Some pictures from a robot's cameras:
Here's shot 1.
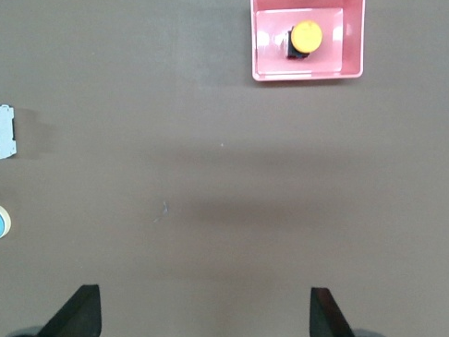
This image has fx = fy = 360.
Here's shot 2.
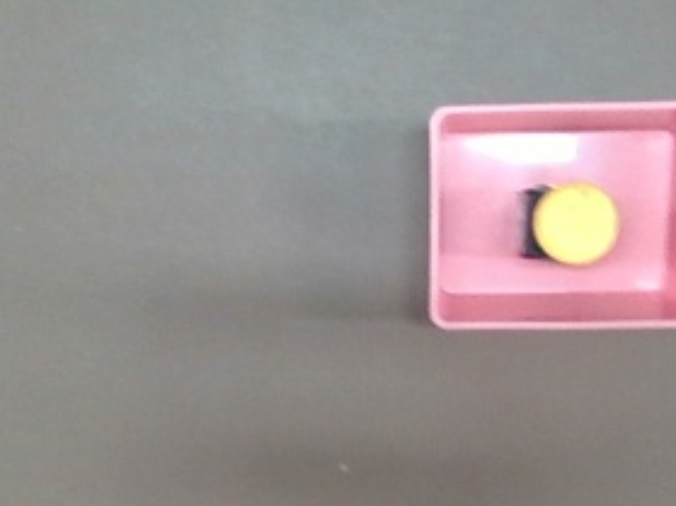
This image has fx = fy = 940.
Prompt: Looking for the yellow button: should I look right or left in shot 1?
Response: right

